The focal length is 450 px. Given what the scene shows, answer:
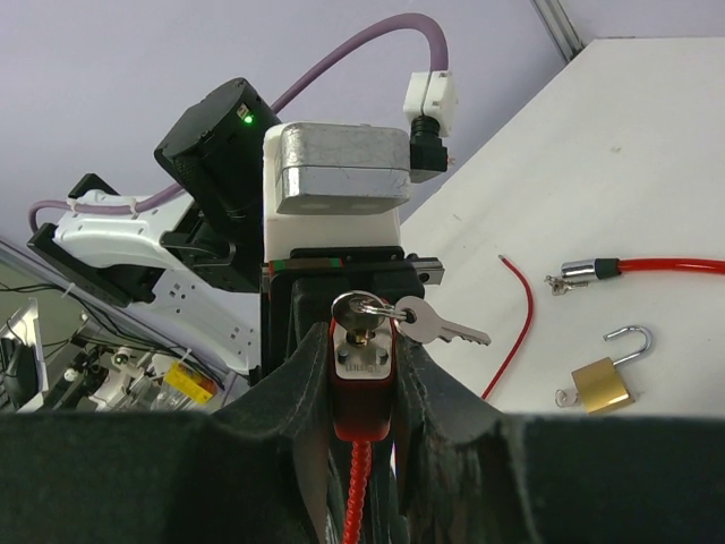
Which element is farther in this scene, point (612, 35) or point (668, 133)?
point (612, 35)

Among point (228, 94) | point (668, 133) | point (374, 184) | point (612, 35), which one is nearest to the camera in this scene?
point (374, 184)

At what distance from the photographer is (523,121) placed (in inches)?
32.08

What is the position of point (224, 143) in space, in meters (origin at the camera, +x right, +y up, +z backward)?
(-0.066, 0.063, -0.206)

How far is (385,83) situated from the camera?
0.832 meters

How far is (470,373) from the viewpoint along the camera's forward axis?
549 mm

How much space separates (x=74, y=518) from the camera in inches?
1.17

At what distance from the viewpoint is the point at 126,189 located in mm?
804

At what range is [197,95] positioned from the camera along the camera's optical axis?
0.761 m

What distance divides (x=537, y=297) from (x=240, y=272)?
0.396 meters

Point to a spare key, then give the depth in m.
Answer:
(440, 325), 0.133 m

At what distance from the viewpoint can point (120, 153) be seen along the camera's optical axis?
2.545 feet

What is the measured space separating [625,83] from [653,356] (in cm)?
47.9

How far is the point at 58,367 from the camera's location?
3.019 feet

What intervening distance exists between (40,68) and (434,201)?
692 mm

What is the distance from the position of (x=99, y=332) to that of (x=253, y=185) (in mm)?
866

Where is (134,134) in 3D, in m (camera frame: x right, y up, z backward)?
(-0.405, 0.249, -0.767)

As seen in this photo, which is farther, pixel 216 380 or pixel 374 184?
pixel 216 380
